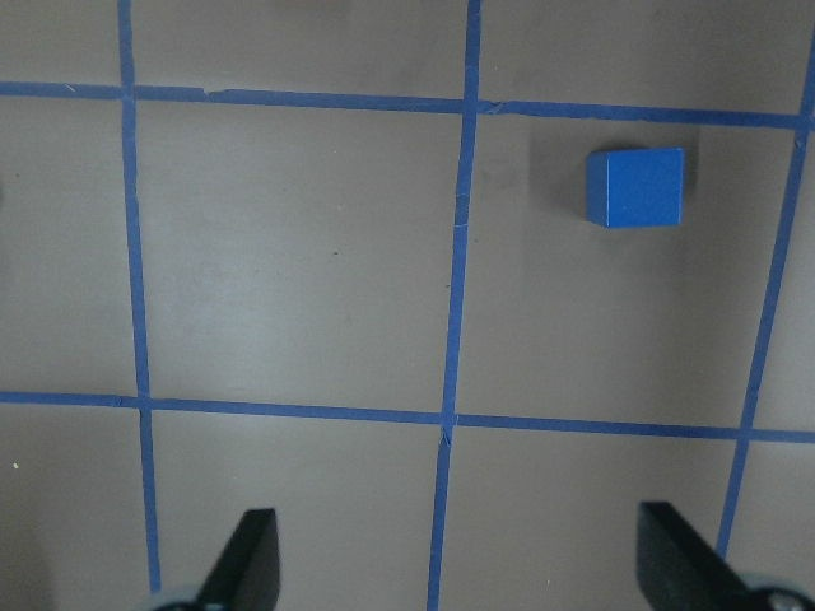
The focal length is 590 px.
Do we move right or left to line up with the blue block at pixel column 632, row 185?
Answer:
For the blue block at pixel column 632, row 185, it's right.
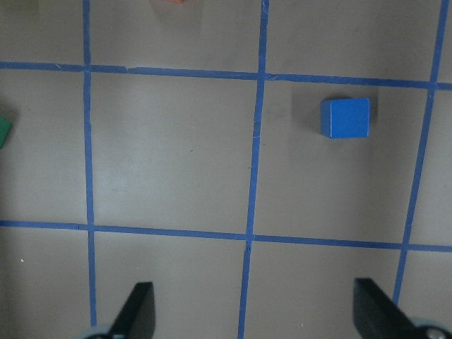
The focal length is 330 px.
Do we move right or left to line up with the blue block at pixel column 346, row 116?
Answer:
For the blue block at pixel column 346, row 116, it's right.
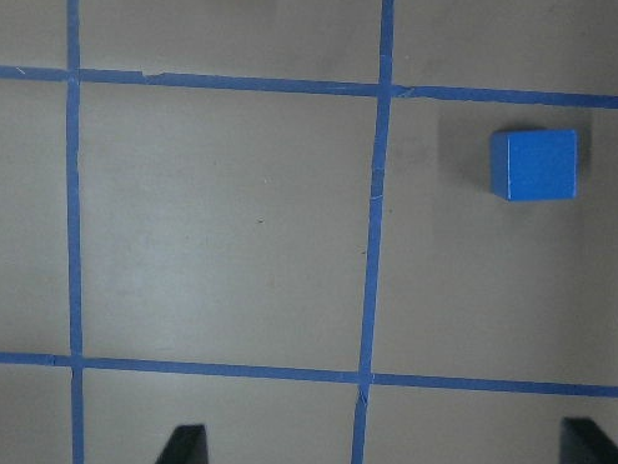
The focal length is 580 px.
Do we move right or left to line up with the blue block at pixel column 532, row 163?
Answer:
For the blue block at pixel column 532, row 163, it's right.
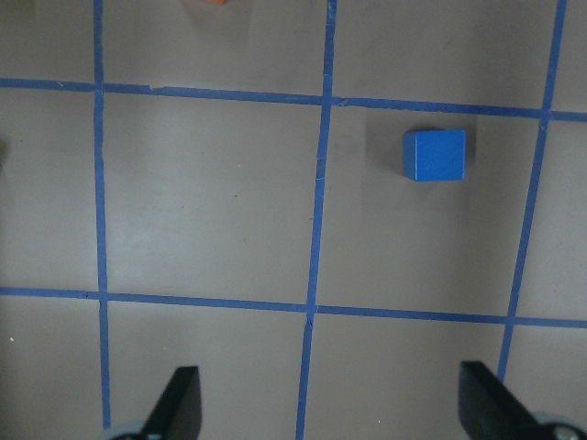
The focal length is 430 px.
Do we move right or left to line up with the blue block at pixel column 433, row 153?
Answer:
For the blue block at pixel column 433, row 153, it's right.
